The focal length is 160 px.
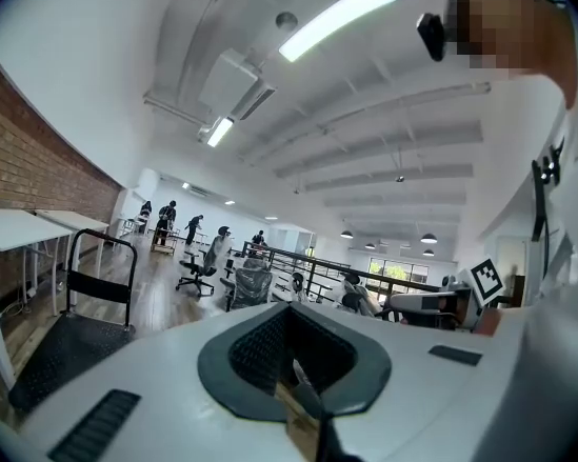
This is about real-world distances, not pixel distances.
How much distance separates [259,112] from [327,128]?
134.2cm

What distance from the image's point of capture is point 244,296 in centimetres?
193.8

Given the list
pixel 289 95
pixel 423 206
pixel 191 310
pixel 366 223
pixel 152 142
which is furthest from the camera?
pixel 366 223

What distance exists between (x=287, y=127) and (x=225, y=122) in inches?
50.51

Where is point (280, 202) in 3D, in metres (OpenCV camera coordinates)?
(-0.291, -0.992, 5.448)

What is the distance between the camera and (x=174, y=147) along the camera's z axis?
3.285 m

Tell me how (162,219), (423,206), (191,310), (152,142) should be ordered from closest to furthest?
(191,310), (152,142), (162,219), (423,206)

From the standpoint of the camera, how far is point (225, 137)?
3.498m

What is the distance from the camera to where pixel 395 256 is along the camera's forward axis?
5430 mm

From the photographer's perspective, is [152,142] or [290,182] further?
[290,182]

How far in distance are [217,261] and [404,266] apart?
6.441 metres

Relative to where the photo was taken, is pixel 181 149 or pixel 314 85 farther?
pixel 181 149

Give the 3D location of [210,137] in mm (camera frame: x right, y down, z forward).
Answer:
(-1593, -1896, 2719)

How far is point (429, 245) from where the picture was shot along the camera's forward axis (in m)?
5.150

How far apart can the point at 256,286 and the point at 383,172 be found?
4315mm

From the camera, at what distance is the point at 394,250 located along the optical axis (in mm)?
5488

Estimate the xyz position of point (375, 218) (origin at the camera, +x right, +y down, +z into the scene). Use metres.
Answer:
(3.553, -0.509, 6.078)

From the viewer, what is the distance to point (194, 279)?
242.7 centimetres

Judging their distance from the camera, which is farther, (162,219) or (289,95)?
(162,219)

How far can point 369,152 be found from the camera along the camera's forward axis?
3.098m

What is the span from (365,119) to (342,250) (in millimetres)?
4635

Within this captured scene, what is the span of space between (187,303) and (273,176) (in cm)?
451.1

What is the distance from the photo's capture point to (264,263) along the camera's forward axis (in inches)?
90.39
